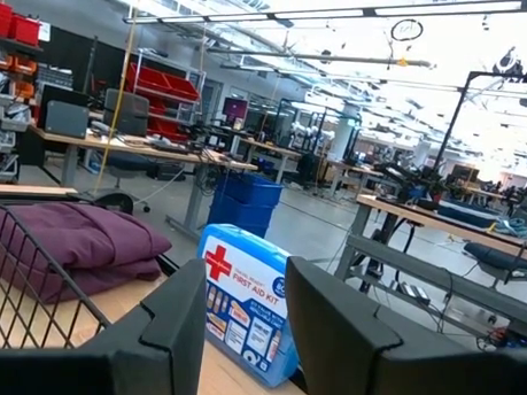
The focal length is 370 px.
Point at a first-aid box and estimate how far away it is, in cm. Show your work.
Location: (248, 331)
Edges: (241, 228), (254, 376)
Span in the image = sqrt((254 - 241)^2 + (376 - 228)^2) = 149 px
Physical span: about 16.1 cm
Distance from the camera = focal length * physical span / span in the image = 370 * 16.1 / 149 = 40.0 cm
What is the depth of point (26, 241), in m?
0.44
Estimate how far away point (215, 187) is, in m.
3.53
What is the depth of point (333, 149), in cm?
533.2
